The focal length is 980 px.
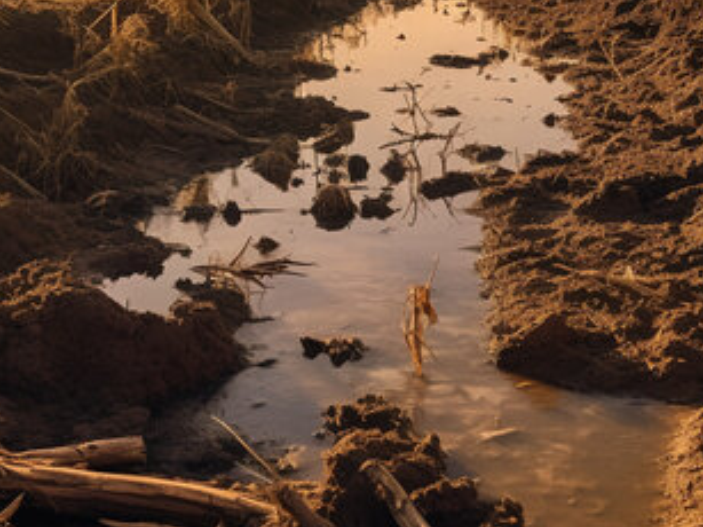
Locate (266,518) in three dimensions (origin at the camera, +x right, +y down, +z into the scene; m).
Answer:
(-0.29, 0.88, 3.49)

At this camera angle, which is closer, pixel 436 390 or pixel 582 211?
pixel 436 390

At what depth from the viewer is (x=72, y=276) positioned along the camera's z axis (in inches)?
231

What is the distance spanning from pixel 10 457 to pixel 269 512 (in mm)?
1075

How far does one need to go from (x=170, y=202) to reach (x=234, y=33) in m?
6.60

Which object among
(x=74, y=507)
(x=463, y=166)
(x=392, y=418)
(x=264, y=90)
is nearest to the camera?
(x=74, y=507)

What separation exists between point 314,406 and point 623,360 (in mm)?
1575

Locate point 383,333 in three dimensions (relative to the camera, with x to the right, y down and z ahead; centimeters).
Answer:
(18, 39, 560)

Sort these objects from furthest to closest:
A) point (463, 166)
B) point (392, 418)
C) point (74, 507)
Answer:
point (463, 166) > point (392, 418) > point (74, 507)

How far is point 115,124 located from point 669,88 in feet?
19.0

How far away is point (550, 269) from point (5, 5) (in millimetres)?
7356

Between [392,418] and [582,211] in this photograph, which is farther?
[582,211]

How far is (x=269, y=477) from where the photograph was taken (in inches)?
164

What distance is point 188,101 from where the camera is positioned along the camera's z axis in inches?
414

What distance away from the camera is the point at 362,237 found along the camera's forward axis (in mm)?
7143

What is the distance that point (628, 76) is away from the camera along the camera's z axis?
11637mm

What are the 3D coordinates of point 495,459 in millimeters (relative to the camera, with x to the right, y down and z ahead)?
(623, 840, 4303)

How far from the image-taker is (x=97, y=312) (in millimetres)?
4885

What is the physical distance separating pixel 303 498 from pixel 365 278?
299 centimetres

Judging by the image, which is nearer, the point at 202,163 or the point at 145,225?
the point at 145,225

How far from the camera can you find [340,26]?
18119 mm

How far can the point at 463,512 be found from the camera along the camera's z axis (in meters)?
3.66

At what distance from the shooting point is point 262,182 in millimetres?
8597
